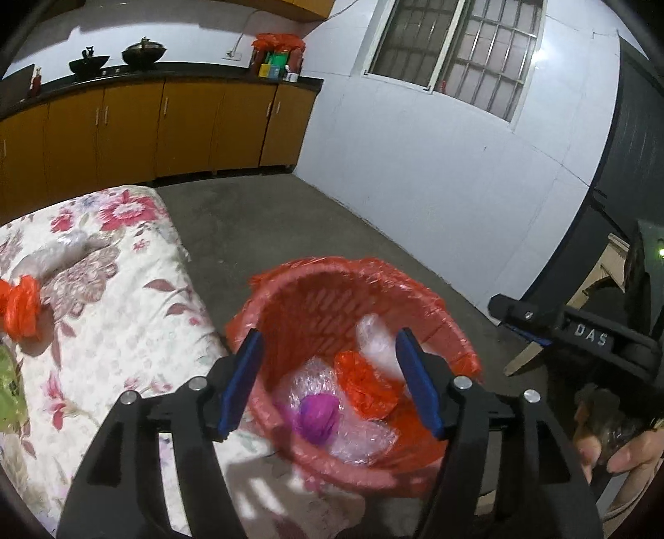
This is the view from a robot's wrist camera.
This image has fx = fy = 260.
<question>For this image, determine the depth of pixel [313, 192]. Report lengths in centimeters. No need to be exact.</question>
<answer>roughly 190 centimeters</answer>
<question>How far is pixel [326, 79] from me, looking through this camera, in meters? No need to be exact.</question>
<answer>roughly 1.59 meters</answer>
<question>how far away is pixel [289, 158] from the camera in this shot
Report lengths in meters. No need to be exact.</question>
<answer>roughly 1.98 meters</answer>
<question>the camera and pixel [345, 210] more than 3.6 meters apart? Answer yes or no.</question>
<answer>no</answer>
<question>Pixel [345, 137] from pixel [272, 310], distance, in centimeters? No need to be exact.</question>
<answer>roughly 172 centimeters</answer>
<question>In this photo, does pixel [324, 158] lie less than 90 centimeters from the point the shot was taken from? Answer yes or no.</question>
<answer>no</answer>
